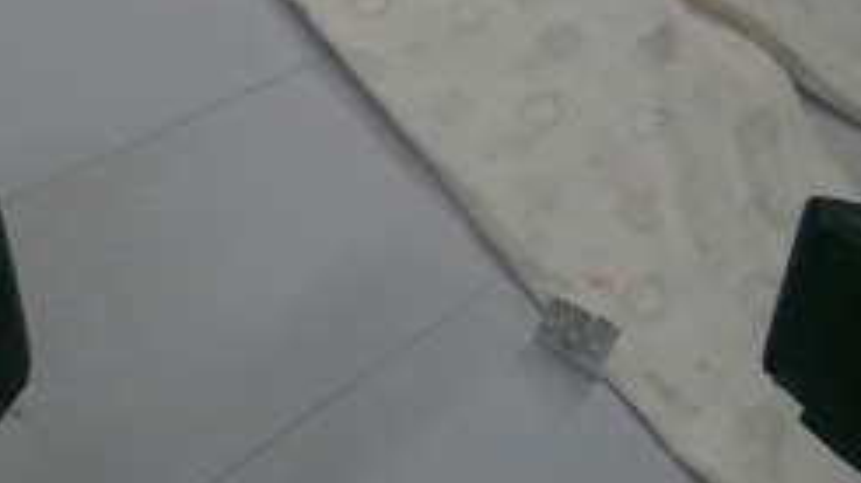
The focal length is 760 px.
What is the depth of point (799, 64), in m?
0.266
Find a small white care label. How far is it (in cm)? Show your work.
Location: (575, 334)
Endpoints: (543, 322), (610, 353)
Span in pixels = √((610 - 543)² + (353 - 322)²) = 74 px
Physical span ≈ 1.8 cm
Depth = focal length × physical span / span in pixels = 760 × 1.8 / 74 = 18.5 cm
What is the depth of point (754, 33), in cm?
26.8
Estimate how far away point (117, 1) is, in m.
0.240
